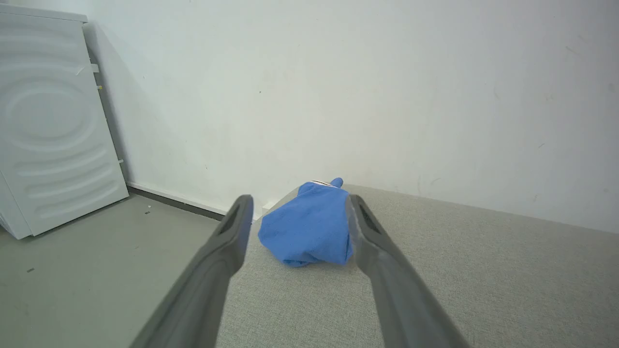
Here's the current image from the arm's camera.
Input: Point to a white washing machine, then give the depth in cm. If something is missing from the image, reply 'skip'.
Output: 49,121, 94 cm
